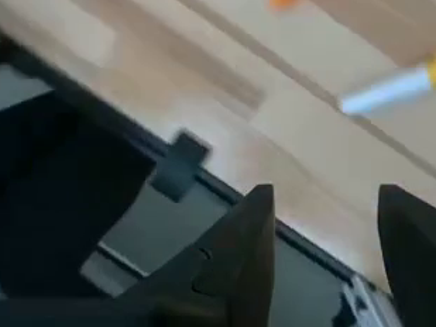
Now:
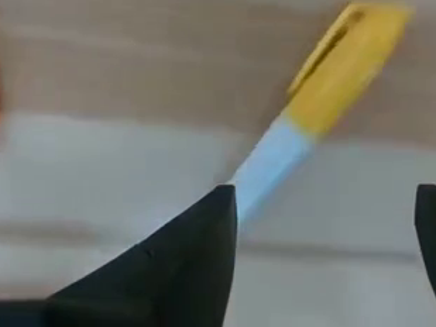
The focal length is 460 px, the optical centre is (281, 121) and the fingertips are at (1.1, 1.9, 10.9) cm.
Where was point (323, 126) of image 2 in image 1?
out of view
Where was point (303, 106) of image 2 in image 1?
[435, 67]
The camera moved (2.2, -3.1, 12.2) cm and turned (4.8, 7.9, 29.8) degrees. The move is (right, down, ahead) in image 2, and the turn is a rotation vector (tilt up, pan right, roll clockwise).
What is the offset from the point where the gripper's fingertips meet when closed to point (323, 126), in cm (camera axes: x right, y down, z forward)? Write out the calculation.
Match in image 1: out of view, so can't triangulate
Estimated depth ≈ 11.7 cm
Right of the camera = (x - centre x) · depth / focal length = (323 - 281) · 11.7 / 460 = 1.1 cm
Down from the camera = (y - centre y) · depth / focal length = (126 - 121) · 11.7 / 460 = 0.1 cm
From the fingertips = (right, down, depth) - fingertips = (1.1, 0.1, 11.7) - (1.1, 1.9, 10.9) = (0.0, -1.8, 0.8) cm
Would closing now pinch that exact spot? maybe
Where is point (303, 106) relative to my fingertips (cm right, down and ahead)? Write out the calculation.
Match in image 1: (435, 67)
Lens distortion: small
Without the rotation = (435, 67) rotated by (-4.8, -7.9, -29.8) degrees = (333, 55)
Shift in y = 55 - 106 = -51 px
Pixels from centre = 55 - 121 = -66 px
Depth = (focal length · move down - pixels from centre · move ahead) / shift = (460 · (-3.1) - (-66) · 12.2) / (-51) = (-1426 - (-805.2)) / (-51) = -620.8 / (-51) = 12.2 cm
Right of the camera = (x - centre x) · depth / focal length = (303 - 281) · 12.2 / 460 = 0.6 cm
Down from the camera = (y - centre y) · depth / focal length = (106 - 121) · 12.2 / 460 = -0.4 cm
From the fingertips = (right, down, depth) - fingertips = (0.6, -0.4, 12.2) - (1.1, 1.9, 10.9) = (-0.5, -2.3, 1.3) cm
Would closing now pinch that exact spot? no
